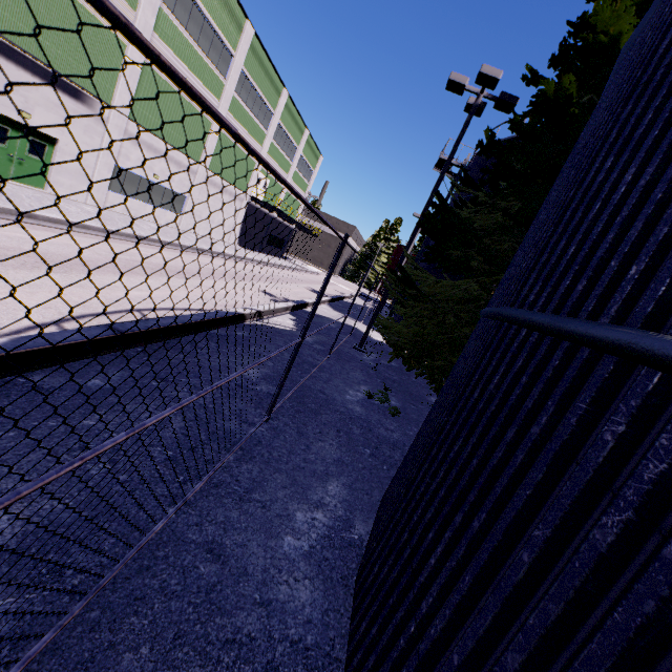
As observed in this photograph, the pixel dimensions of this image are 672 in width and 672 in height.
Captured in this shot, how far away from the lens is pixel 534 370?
75.4 inches

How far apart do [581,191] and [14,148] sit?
68.6ft

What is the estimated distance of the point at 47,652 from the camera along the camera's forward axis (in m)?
1.98

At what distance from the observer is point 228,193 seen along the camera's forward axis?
3027 centimetres

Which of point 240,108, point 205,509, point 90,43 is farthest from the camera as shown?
point 240,108

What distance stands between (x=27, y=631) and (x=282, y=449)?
120 inches

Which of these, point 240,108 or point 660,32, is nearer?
point 660,32

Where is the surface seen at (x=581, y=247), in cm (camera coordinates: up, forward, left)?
(54, 206, -150)

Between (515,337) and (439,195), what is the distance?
9672mm

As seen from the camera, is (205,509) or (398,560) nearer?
(398,560)

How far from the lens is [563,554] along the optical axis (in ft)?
4.02

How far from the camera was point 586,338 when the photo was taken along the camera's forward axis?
155cm

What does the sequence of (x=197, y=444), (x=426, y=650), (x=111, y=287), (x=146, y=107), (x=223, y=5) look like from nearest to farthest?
1. (x=426, y=650)
2. (x=197, y=444)
3. (x=111, y=287)
4. (x=146, y=107)
5. (x=223, y=5)

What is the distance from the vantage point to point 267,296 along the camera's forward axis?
16312mm

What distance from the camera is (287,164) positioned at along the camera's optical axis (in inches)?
1512

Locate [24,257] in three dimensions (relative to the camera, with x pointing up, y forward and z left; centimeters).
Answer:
(182, 780, 723)

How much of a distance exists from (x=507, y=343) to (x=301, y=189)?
48.1m

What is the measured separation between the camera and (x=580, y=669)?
103 cm

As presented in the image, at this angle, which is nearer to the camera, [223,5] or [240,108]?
[223,5]

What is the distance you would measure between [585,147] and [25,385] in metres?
6.80

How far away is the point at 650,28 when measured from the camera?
287 cm

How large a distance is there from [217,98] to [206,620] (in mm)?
29540

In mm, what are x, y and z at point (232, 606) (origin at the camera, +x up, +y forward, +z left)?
(-2130, 2646, 815)
